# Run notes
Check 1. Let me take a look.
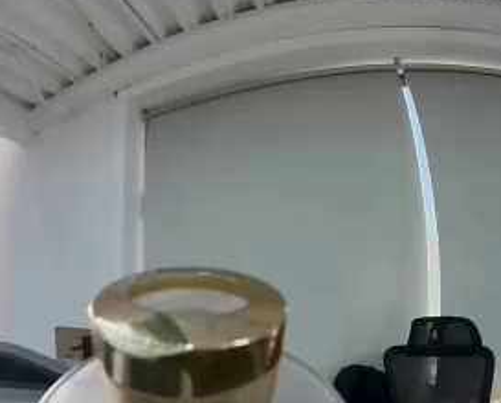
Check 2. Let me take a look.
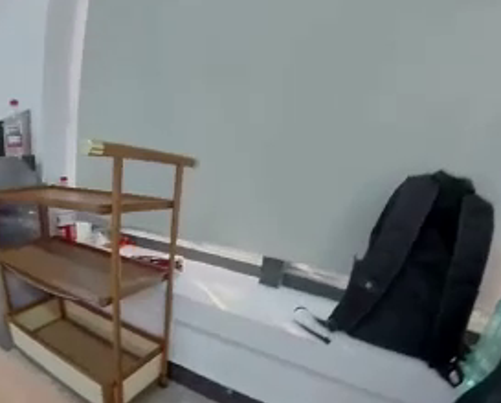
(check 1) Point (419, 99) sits 1.8 m from the camera.
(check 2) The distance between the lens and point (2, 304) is 0.8 m.
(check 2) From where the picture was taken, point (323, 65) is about 0.9 m away.
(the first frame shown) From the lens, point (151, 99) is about 2.1 m away.
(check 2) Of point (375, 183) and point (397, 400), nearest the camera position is point (397, 400).
